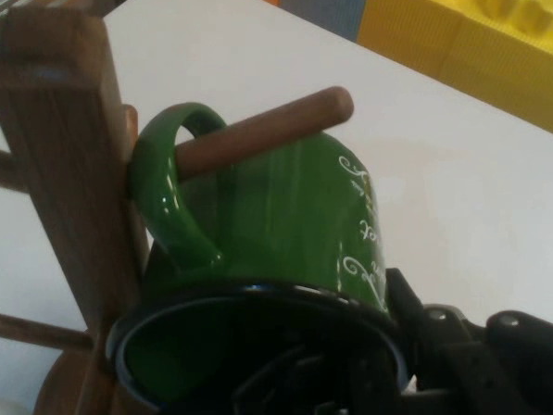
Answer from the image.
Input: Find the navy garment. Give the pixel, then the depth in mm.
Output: Not visible
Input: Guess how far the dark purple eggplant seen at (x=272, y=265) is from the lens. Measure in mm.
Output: Not in frame
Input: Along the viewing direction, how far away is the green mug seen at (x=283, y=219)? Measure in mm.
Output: 147
